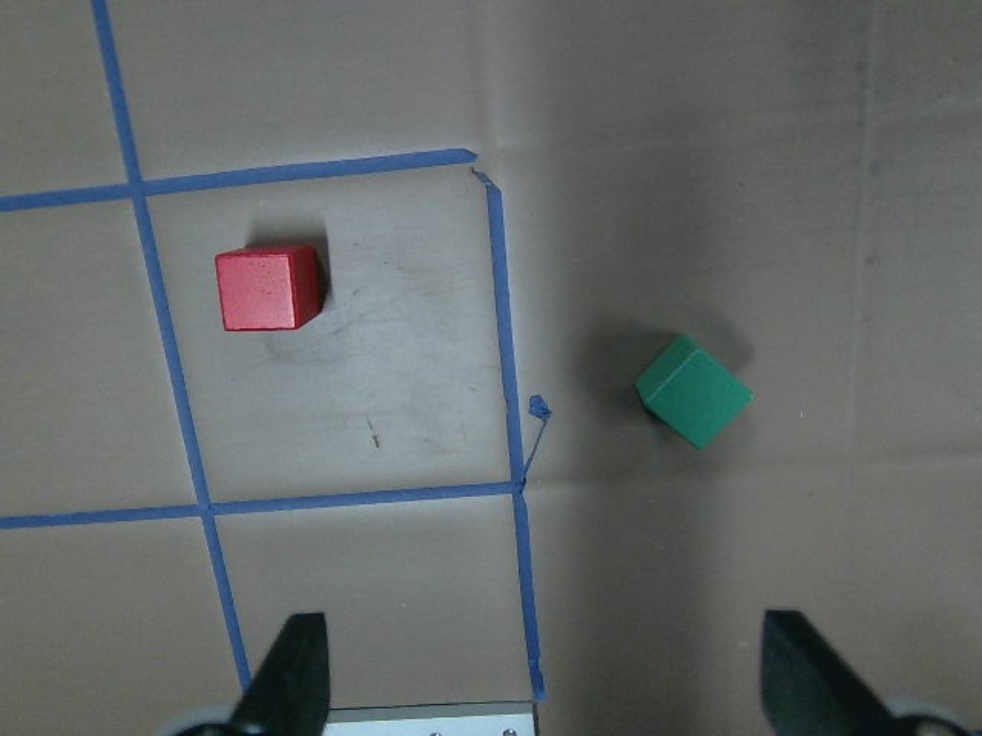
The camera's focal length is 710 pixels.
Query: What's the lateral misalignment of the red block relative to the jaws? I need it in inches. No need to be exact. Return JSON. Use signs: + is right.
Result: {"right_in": -6}
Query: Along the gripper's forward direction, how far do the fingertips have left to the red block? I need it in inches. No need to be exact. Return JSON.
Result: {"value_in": 10}
